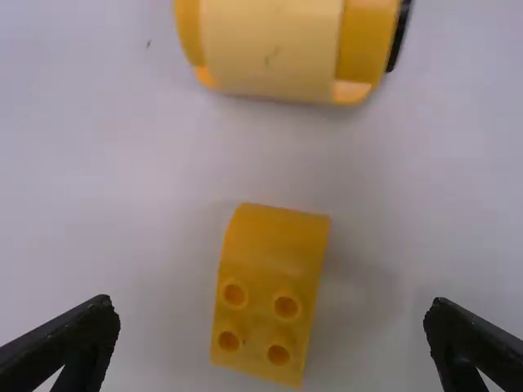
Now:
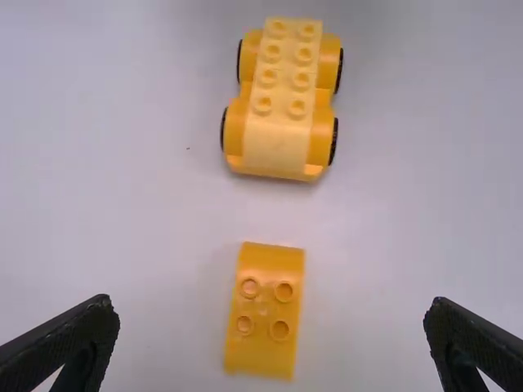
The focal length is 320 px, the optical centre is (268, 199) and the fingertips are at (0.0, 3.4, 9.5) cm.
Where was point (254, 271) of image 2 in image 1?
[247, 262]
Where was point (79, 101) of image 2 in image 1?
out of view
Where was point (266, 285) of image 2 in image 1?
[264, 283]
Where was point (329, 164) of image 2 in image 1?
[387, 71]
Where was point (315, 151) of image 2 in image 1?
[353, 55]
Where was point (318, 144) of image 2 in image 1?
[360, 38]
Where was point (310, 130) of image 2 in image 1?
[342, 5]
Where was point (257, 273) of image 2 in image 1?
[251, 265]
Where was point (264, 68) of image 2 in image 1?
out of view
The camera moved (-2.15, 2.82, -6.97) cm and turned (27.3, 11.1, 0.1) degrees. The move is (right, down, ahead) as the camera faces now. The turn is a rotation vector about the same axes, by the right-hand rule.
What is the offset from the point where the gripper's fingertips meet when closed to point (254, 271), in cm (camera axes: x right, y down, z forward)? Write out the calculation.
Same point in image 1: (247, 262)
Lens distortion: small
With the camera's turn undone = (247, 262) rotated by (-27.3, -11.1, -0.1) degrees = (168, 460)
Disparity in y = 460 − 271 = 189 px
Pixels from centre = 460 − 199 = 261 px
Depth = (focal length × move down − pixels from centre × move ahead) ÷ disparity = (320 × 2.82 − 261 × (-6.97)) ÷ 189 = (902.4 − (-1819.17)) ÷ 189 = 2721.57 ÷ 189 = 14.4 cm
Right of the camera = (x − centre x) × depth ÷ focal length = (254 − 268) × 14.4 ÷ 320 = -0.6 cm
Down from the camera = (y − centre y) × depth ÷ focal length = (271 − 199) × 14.4 ÷ 320 = 3.2 cm
From the fingertips = (right, down, depth) − fingertips = (-0.6, 3.2, 14.4) − (0.0, 3.4, 9.5) = (-0.6, -0.2, 4.9) cm
Between the fingers? no
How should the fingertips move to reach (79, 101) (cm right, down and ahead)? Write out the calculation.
Same point in image 1: out of view, so can't triangulate
Estimated depth ≈ 20.4 cm
Right of the camera ≈ -12.2 cm
Down from the camera ≈ -6.3 cm
From the fingertips = (right, down, depth) − fingertips = (-12.2, -6.3, 20.4) − (0.0, 3.4, 9.5) = (-12.2, -9.7, 10.9) cm
Between the fingers? no
